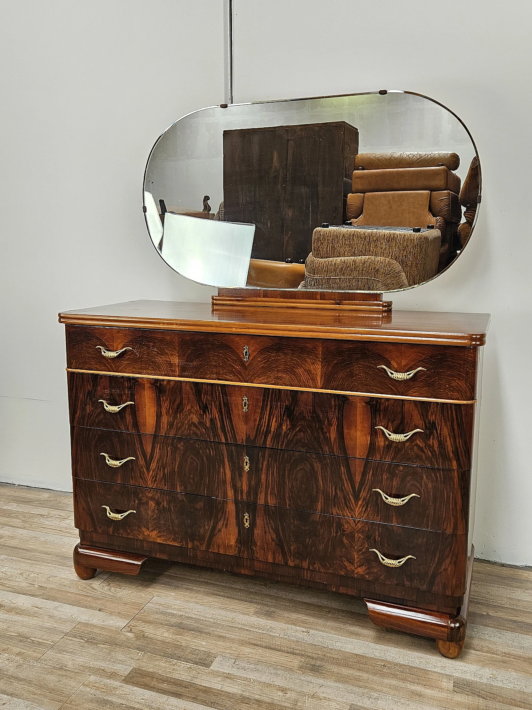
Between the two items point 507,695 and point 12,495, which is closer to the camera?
point 507,695

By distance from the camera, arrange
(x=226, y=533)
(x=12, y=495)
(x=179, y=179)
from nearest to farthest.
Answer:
(x=226, y=533), (x=179, y=179), (x=12, y=495)

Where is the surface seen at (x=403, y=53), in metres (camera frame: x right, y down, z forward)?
(0.46, -1.01, 2.04)

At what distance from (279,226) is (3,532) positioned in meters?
1.57

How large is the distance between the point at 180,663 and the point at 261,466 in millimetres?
558

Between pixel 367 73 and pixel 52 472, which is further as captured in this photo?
pixel 52 472

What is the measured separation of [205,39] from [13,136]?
0.96m

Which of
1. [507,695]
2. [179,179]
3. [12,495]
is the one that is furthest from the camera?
[12,495]

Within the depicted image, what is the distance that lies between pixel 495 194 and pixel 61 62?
1.79 metres

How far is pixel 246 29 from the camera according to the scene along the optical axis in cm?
222

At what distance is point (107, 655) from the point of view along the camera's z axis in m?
1.64

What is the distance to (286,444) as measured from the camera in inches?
68.2

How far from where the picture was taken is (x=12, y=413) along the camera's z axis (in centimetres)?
283

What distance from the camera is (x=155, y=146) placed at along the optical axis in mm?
2242

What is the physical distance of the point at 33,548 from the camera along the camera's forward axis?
2232 millimetres

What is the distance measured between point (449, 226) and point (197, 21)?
1237 mm

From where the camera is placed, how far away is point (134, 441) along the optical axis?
1903 millimetres

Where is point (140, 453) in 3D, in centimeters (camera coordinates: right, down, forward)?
(-39, 31, 190)

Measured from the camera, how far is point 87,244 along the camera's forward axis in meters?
2.58

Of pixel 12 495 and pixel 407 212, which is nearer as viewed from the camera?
pixel 407 212

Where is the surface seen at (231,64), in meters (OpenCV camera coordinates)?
(-0.13, -1.07, 2.25)

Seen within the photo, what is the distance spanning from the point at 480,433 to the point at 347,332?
836 millimetres

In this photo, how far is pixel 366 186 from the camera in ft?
6.41
